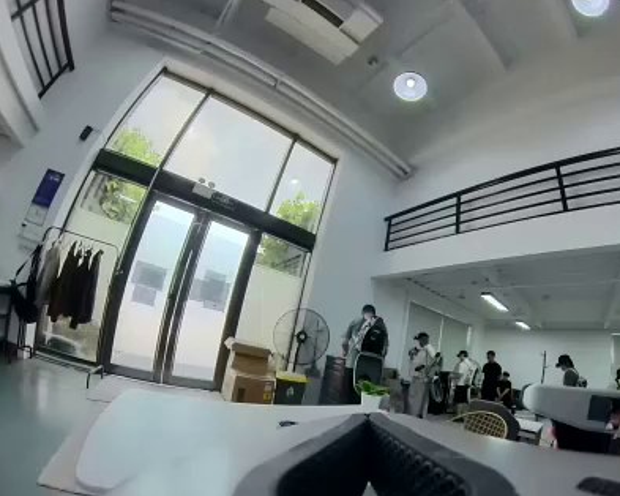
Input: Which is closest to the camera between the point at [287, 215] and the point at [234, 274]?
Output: the point at [234, 274]
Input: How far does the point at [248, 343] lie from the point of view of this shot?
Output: 2.84 metres
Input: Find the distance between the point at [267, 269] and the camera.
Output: 3.64 metres
